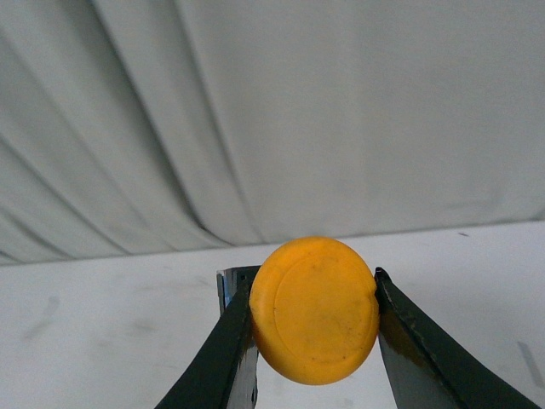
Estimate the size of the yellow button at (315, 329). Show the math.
Actual size ≈ 3.7 cm
Endpoints: (307, 238), (321, 384)
Apparent size = √((321 − 307)² + (384 − 238)²) = 147 px
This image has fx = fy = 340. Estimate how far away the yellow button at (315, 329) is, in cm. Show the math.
Depth = focal length × actual size ÷ apparent size = 340 × 3.7 ÷ 147 = 8.6 cm
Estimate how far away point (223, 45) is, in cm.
25.7
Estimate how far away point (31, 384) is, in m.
0.440
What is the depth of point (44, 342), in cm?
49.2
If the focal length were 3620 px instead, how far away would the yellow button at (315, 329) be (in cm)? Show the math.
Depth = focal length × actual size ÷ apparent size = 3620 × 3.7 ÷ 147 = 91.1 cm
